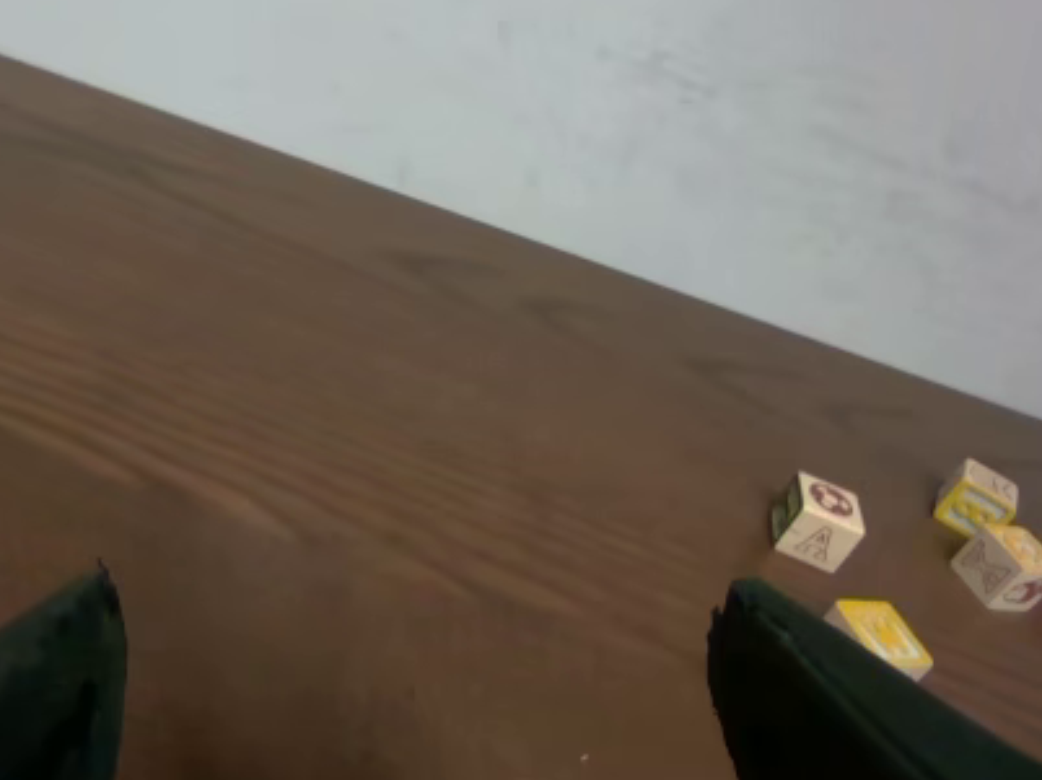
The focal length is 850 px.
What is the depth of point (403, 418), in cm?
40.3
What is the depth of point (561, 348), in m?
0.505
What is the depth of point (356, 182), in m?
0.614
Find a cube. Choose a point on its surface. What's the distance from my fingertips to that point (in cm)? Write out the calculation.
Where the fingertips would meet: at (412, 621), depth ≈ 9.5 cm
Cube: at (815, 514), depth ≈ 39.0 cm
Forward = object depth − fingertip depth = 39.0 − 9.5 = 29.5 cm
Right of the fingertips ≈ 18.4 cm
Down from the fingertips ≈ 5.5 cm
Straight-line distance = √(forward² + right² + down²) = √(29.5² + 18.4² + 5.5²) = 35.2 cm
